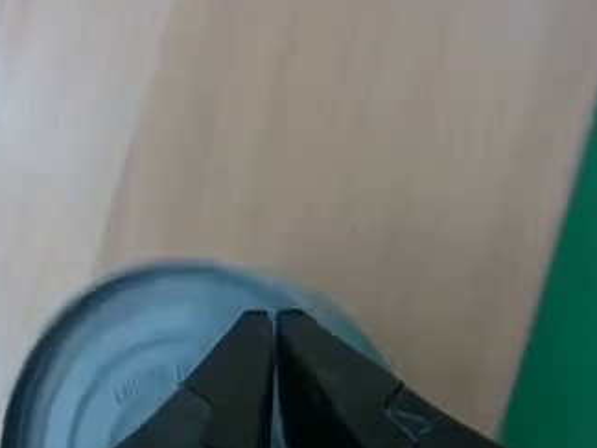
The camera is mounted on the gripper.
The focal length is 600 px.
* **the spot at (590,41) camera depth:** 13.2 centimeters
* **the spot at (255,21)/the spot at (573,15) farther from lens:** the spot at (255,21)
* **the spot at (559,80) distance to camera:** 13.3 centimeters
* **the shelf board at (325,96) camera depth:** 14.6 centimeters
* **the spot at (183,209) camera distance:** 15.3 centimeters
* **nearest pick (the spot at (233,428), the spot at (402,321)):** the spot at (233,428)
